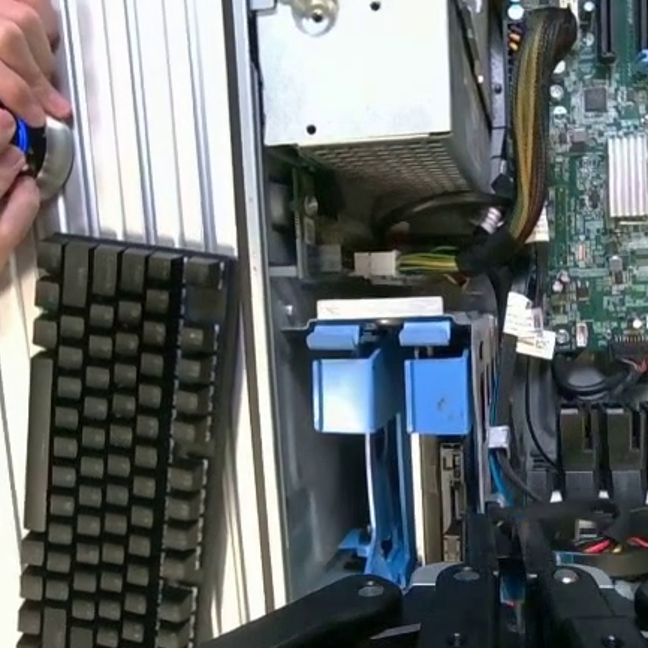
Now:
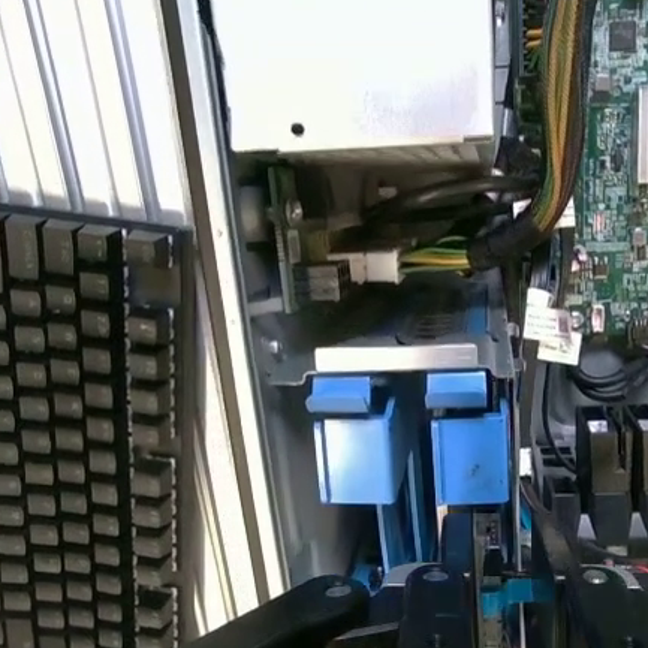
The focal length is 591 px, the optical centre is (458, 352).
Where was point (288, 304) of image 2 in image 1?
[301, 272]
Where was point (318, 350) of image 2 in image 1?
[319, 302]
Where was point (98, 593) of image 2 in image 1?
[127, 584]
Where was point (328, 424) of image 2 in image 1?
[324, 363]
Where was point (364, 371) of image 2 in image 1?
[354, 320]
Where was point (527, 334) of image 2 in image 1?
[506, 329]
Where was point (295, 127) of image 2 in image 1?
[309, 128]
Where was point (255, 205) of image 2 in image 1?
[281, 199]
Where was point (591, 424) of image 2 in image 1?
[564, 411]
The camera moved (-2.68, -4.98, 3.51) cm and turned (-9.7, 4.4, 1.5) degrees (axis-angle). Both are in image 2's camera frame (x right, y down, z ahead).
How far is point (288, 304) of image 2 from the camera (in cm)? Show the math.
Same point in image 1: (301, 272)
Lens distortion: small
With the camera's turn undone = (301, 272) rotated by (9.7, -4.4, -1.5) degrees = (241, 168)
Parallax in y = 168 - 304 = -136 px
Pixels from centre = 168 - 352 = -184 px
Depth = (focal length * move down - pixels from centre * move ahead) / parallax = (591 * (-4.98) - (-184) * 3.51) / (-136) = (-2943.18 - (-645.84)) / (-136) = -2297.34 / (-136) = 16.9 cm
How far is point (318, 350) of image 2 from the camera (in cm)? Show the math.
Same point in image 1: (319, 302)
Lens distortion: small
With the camera's turn undone = (319, 302) rotated by (9.7, -4.4, -1.5) degrees = (262, 201)
Parallax in y = 201 - 350 = -149 px
Pixels from centre = 201 - 352 = -151 px
Depth = (focal length * move down - pixels from centre * move ahead) / parallax = (591 * (-4.98) - (-151) * 3.51) / (-149) = (-2943.18 - (-530.01)) / (-149) = -2413.17 / (-149) = 16.2 cm
